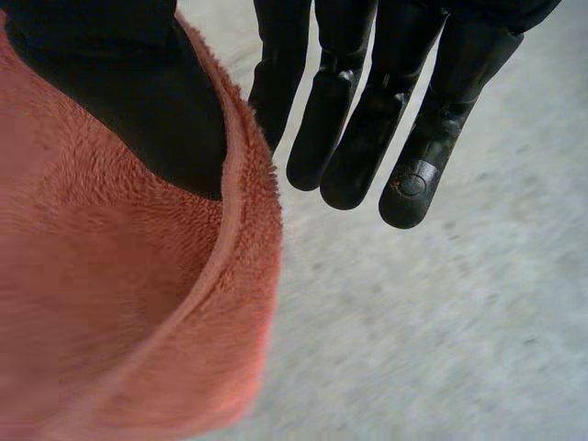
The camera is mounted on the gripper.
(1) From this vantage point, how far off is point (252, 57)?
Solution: 67.1 cm
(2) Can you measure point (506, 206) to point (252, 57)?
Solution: 55.8 cm
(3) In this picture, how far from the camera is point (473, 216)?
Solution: 66.8 cm
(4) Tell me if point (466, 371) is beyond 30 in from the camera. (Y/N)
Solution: N
